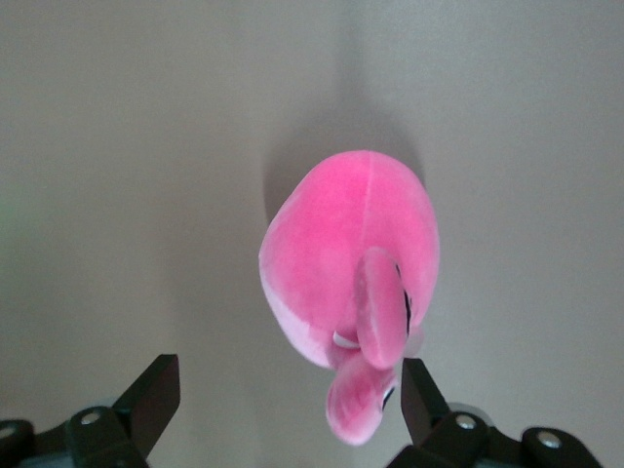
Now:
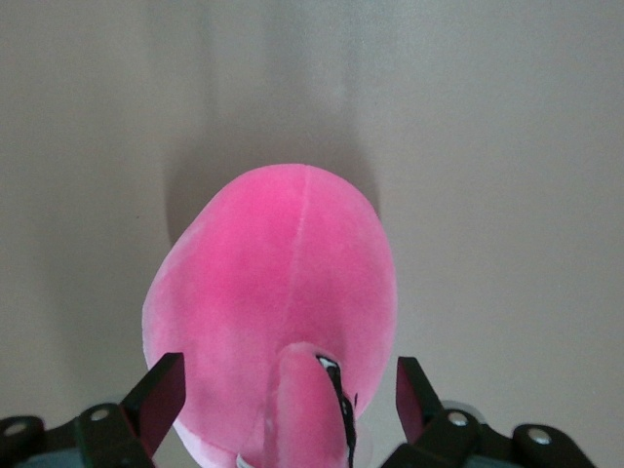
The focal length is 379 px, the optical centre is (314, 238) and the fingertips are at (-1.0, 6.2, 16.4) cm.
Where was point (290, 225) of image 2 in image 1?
[361, 188]
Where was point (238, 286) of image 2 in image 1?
[330, 225]
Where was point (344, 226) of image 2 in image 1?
[398, 188]
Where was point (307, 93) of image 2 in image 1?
[367, 100]
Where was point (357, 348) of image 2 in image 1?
[410, 266]
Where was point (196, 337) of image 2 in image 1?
[305, 259]
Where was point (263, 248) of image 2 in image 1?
[345, 202]
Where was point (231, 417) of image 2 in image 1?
[330, 306]
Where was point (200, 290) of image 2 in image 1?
[305, 229]
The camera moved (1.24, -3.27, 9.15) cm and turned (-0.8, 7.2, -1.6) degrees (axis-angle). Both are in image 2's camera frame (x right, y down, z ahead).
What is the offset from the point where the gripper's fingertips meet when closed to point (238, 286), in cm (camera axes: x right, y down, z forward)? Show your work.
Same point in image 1: (330, 225)
Lens distortion: small
Corrected for the turn = (330, 225) rotated by (0.8, -7.2, 1.6) degrees = (283, 219)
Parallax in y = 219 - 286 = -67 px
Pixels from centre = 219 - 238 = -19 px
Depth = (focal length × move down - pixels from centre × move ahead) / parallax = (379 × (-3.27) - (-19) × 9.15) / (-67) = (-1239.33 - (-173.85)) / (-67) = -1065.48 / (-67) = 15.9 cm
Right of the camera = (x - centre x) × depth / focal length = (238 - 314) × 15.9 / 379 = -3.2 cm
Down from the camera = (y - centre y) × depth / focal length = (286 - 238) × 15.9 / 379 = 2.0 cm
Offset = (right, down, depth) - fingertips = (-3.2, 2.0, 15.9) - (-1.0, 6.2, 16.4) = (-2.2, -4.2, -0.5) cm
Between the fingers? no
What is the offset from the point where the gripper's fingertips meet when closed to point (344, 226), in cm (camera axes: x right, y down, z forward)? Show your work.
Same point in image 1: (398, 188)
Lens distortion: small
Corrected for the turn = (398, 188) rotated by (0.8, -7.2, 1.6) degrees = (351, 185)
Parallax in y = 185 - 226 = -41 px
Pixels from centre = 185 - 238 = -53 px
Depth = (focal length × move down - pixels from centre × move ahead) / parallax = (379 × (-3.27) - (-53) × 9.15) / (-41) = (-1239.33 - (-484.95)) / (-41) = -754.38 / (-41) = 18.4 cm
Right of the camera = (x - centre x) × depth / focal length = (344 - 314) × 18.4 / 379 = 1.5 cm
Down from the camera = (y - centre y) × depth / focal length = (226 - 238) × 18.4 / 379 = -0.6 cm
Offset = (right, down, depth) - fingertips = (1.5, -0.6, 18.4) - (-1.0, 6.2, 16.4) = (2.5, -6.8, 2.0) cm
Between the fingers? no
